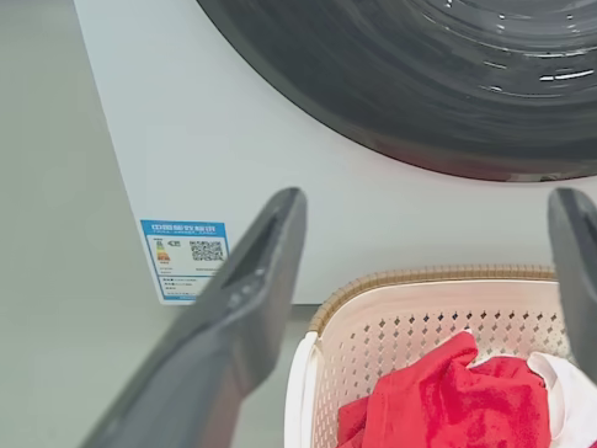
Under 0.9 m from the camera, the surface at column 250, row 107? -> yes
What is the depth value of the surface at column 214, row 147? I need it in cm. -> I'd say 49.6 cm.
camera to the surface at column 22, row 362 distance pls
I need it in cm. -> The camera is 63.7 cm from the surface at column 22, row 362.
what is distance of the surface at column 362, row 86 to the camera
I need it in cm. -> 41.1 cm or so.
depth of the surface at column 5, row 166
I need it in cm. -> Roughly 84.9 cm from the viewpoint.
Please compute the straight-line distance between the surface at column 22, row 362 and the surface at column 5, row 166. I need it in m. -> Somewhere around 0.316 m.
